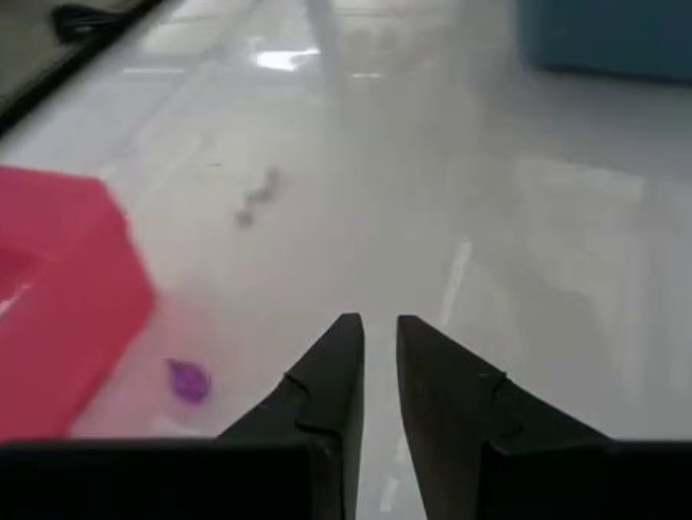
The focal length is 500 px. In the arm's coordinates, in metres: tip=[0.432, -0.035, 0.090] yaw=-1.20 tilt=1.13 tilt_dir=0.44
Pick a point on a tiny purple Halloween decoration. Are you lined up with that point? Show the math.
Tiny purple Halloween decoration: pixel (189, 380)
Going straight down, the gripper lands at: (401, 482)
Gap right in the image: about -0.087 m
Gap up in the image: about 0.046 m
Image right, in the arm's axes = (cos(yaw), sin(yaw)) = (cos(-1.20), sin(-1.20)) = (0.362, -0.932)
Image up, in the arm's axes = (-sin(yaw), cos(yaw)) = (0.932, 0.362)
Move = gap right * image right + gap up * image up = -0.087 * (0.362, -0.932) + 0.046 * (0.932, 0.362) = (0.011, 0.098) m
Goal = tip + move = (0.432, -0.035) + (0.011, 0.098) = (0.443, 0.063) m
Length of the move = sqrt(0.011^2 + 0.098^2) = 0.099 m
Lined up (within 0.02 m)? 0.099 >= 0.02, so no
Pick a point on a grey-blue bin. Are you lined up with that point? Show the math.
Grey-blue bin: pixel (674, 25)
Going straight down, the gripper lands at: (401, 482)
Gap right in the image: about 0.165 m
Gap up in the image: about 0.202 m
Image right, in the arm's axes = (cos(yaw), sin(yaw)) = (cos(-1.20), sin(-1.20)) = (0.362, -0.932)
Image up, in the arm's axes = (-sin(yaw), cos(yaw)) = (0.932, 0.362)
Move = gap right * image right + gap up * image up = 0.165 * (0.362, -0.932) + 0.202 * (0.932, 0.362) = (0.248, -0.081) m
Goal = tip + move = (0.432, -0.035) + (0.248, -0.081) = (0.680, -0.116) m
Length of the move = sqrt(0.248^2 + (-0.081)^2) = 0.261 m
Lined up (within 0.02 m)? 0.261 >= 0.02, so no
